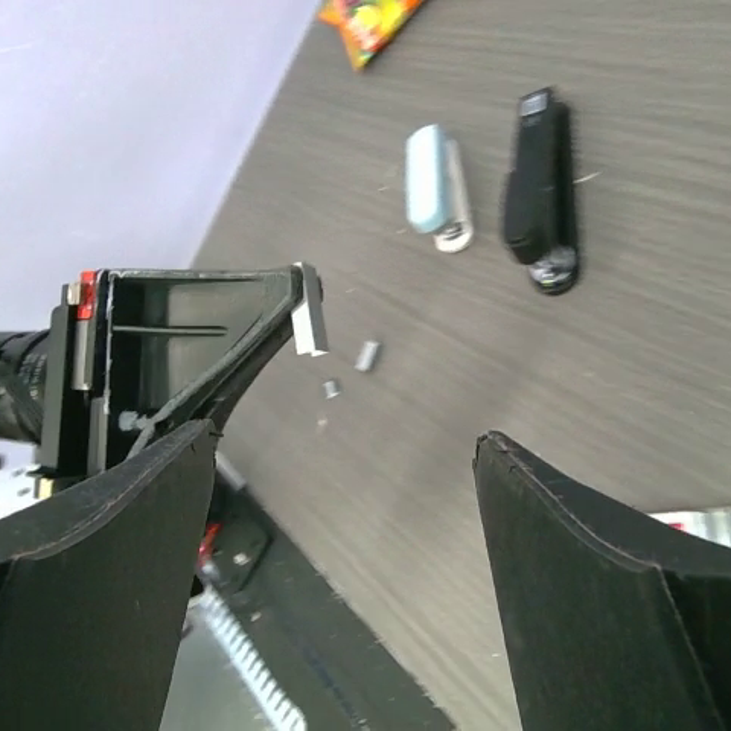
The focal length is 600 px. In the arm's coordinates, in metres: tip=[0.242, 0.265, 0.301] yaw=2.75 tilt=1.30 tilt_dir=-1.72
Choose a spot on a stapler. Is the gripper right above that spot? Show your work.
Stapler: at (539, 227)
Where the gripper would land: (652, 518)
Offset right in the image ≈ -0.024 m
Offset up in the image ≈ 0.176 m
Image right, in the arm's axes = (cos(yaw), sin(yaw)) = (cos(2.75), sin(2.75)) = (-0.924, 0.382)
Image up, in the arm's axes = (-sin(yaw), cos(yaw)) = (-0.382, -0.924)
Move = offset right × image right + offset up × image up = -0.024 × (-0.924, 0.382) + 0.176 × (-0.382, -0.924) = (-0.045, -0.172) m
Goal = tip + move = (0.242, 0.265) + (-0.045, -0.172) = (0.197, 0.093) m
Distance to move = √((-0.045)² + (-0.172)²) = 0.178 m
Lined up (within 0.02 m)? 0.178 ≥ 0.02, so no
